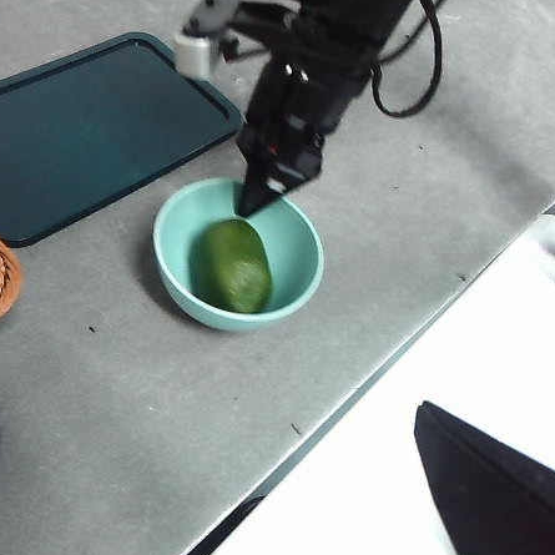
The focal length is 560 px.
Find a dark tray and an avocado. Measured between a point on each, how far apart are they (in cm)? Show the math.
Dark tray: at (70, 126), depth ~ 50.7 cm
Avocado: at (238, 265), depth ~ 39.8 cm
Difference across the image ~ 19.3 cm
Depth difference = 50.7 - 39.8 = 10.9 cm
Distance = sqrt(difference across the image**2 + depth difference**2) = sqrt(19.3**2 + 10.9**2) = 22.2 cm
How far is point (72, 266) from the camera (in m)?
0.427
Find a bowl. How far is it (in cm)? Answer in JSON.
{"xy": [298, 241], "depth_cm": 43.1}
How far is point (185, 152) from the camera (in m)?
0.515
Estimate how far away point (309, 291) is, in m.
0.389
